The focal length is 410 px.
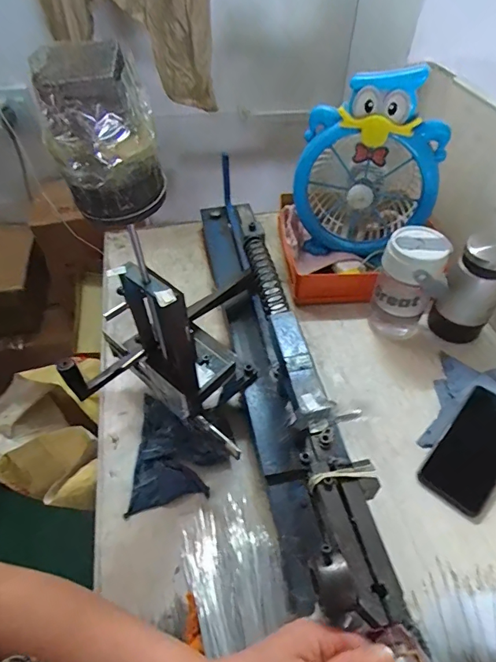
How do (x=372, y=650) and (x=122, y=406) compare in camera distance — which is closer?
(x=372, y=650)

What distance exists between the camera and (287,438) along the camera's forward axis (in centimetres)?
47.5

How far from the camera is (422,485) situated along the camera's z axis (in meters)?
0.494

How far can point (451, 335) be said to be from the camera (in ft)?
2.118

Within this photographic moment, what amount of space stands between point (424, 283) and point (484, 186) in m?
0.230

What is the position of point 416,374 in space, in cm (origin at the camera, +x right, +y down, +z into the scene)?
(24.8, 6.4, 60.2)

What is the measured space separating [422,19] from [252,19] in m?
0.408

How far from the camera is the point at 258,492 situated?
0.493m

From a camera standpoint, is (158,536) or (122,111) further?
(158,536)

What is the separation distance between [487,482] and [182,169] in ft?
3.501

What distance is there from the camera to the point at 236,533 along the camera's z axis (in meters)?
0.460

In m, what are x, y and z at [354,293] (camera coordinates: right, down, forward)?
(0.175, -0.062, 0.676)

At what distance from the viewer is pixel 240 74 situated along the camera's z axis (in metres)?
1.036

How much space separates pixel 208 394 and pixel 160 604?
21.4cm

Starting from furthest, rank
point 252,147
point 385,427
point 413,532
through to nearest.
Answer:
1. point 252,147
2. point 385,427
3. point 413,532

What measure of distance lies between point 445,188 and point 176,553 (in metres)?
0.713

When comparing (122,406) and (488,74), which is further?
(488,74)

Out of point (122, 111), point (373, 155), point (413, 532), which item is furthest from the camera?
point (373, 155)

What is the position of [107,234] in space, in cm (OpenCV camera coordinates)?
(-29.0, -19.9, 84.7)

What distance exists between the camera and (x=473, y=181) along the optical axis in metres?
0.670

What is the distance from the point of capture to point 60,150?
231 millimetres

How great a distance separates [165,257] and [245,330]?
275 millimetres

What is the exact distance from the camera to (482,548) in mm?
450
